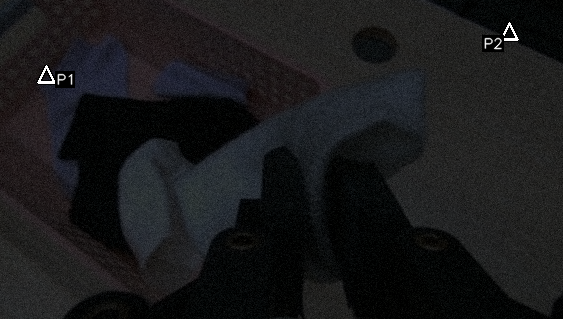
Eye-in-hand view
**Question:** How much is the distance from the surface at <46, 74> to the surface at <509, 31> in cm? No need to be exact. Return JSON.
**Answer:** {"estimate_cm": 129}

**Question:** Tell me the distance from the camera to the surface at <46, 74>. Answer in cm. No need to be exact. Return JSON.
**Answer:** {"estimate_cm": 41}

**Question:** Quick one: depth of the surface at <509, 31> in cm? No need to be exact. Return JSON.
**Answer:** {"estimate_cm": 122}

